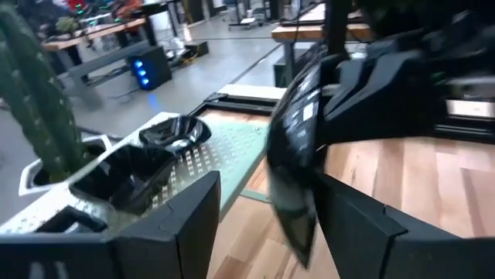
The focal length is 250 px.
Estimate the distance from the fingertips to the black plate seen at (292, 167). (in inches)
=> 0.6 inches.
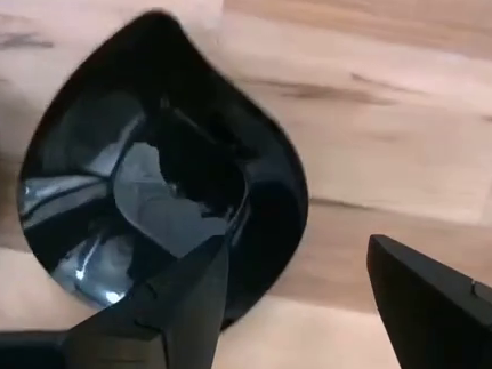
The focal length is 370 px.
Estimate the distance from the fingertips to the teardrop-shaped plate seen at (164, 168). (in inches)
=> 2.0 inches.
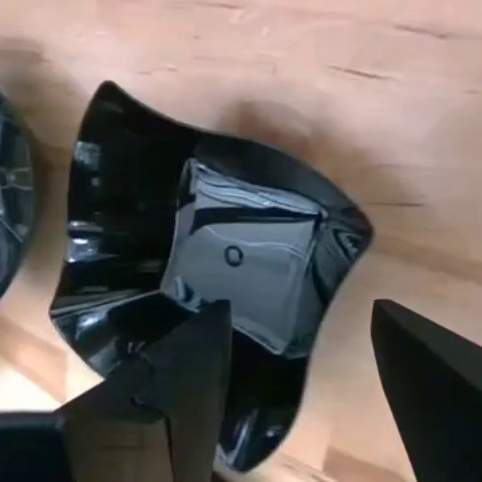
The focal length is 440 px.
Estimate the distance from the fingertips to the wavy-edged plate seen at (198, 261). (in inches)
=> 1.3 inches.
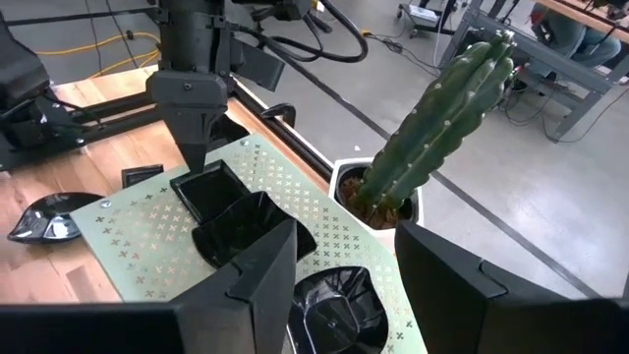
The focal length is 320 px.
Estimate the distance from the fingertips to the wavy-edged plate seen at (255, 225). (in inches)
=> 9.0 inches.
